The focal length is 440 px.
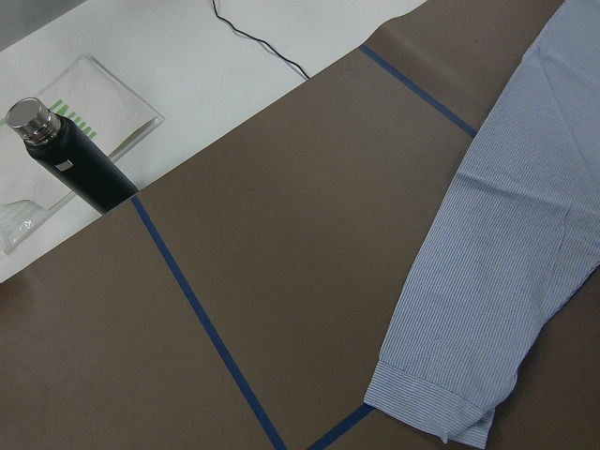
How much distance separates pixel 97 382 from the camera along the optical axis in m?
0.49

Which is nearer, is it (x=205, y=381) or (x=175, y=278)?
(x=205, y=381)

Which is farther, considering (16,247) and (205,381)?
(16,247)

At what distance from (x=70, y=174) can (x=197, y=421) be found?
0.37 meters

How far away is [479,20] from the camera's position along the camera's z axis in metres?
0.64

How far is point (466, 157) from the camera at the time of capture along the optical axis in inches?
20.94

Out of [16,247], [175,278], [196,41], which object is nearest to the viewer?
[175,278]

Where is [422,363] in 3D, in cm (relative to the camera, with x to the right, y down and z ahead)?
(12.2, 13.6, 43.8)

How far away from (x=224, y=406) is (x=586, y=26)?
67.6 cm

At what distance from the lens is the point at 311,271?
0.51 meters

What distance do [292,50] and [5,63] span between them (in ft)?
2.19

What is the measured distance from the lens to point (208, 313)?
0.51 meters

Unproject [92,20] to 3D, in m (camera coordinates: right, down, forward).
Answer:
(-0.475, -0.474, 0.992)

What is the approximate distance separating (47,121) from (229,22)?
48.6cm

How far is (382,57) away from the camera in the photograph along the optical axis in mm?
638

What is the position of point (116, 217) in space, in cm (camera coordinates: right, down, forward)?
(-25.0, -1.4, 59.3)

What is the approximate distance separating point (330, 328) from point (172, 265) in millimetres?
213

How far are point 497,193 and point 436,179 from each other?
7.1 centimetres

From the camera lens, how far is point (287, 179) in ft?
1.87

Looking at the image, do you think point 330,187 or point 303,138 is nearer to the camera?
point 330,187

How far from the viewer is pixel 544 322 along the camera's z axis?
43.6cm

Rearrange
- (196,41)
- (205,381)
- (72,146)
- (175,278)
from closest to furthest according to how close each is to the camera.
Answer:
(205,381), (175,278), (72,146), (196,41)

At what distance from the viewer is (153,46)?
91.1 cm
